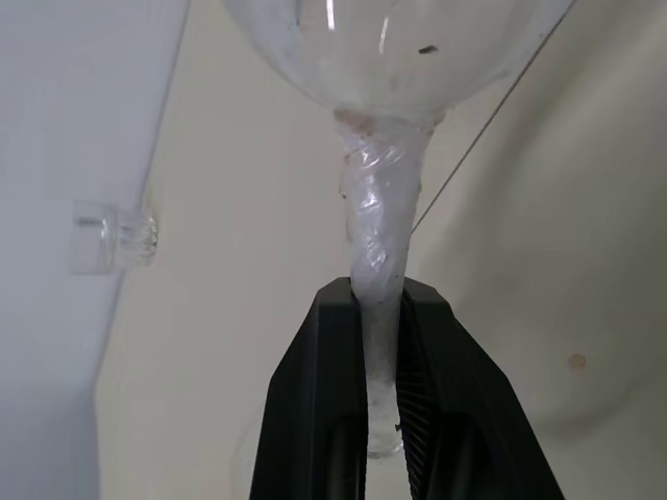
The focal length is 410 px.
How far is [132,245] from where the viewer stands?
0.430 m

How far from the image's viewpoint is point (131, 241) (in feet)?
1.404

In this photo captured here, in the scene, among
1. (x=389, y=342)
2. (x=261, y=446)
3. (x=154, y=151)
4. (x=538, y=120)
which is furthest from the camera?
(x=154, y=151)

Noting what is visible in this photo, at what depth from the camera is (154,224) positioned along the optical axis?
18.00 inches

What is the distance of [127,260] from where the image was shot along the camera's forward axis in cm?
42.8

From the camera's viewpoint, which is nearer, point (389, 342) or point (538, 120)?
point (389, 342)

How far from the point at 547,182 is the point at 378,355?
0.234 feet

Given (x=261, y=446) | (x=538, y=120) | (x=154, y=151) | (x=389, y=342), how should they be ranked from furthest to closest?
(x=154, y=151) → (x=538, y=120) → (x=389, y=342) → (x=261, y=446)

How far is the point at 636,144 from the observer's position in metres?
0.099

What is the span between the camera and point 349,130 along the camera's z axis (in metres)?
0.068

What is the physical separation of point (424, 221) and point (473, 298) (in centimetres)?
3.4

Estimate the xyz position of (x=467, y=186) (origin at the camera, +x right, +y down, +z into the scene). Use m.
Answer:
(0.044, -0.021, 0.136)

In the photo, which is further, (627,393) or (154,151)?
(154,151)

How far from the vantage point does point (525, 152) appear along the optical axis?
0.395ft

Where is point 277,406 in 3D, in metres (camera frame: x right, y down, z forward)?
(-0.009, 0.024, 0.062)

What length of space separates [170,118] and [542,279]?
44.6 centimetres

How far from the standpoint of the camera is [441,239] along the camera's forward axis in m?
0.142

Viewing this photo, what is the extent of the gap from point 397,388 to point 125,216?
41.3 cm

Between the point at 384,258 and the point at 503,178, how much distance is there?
0.228 feet

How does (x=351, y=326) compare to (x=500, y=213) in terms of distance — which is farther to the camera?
(x=500, y=213)

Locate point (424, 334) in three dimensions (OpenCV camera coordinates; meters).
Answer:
(0.015, 0.014, 0.069)

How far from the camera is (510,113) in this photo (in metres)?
0.124
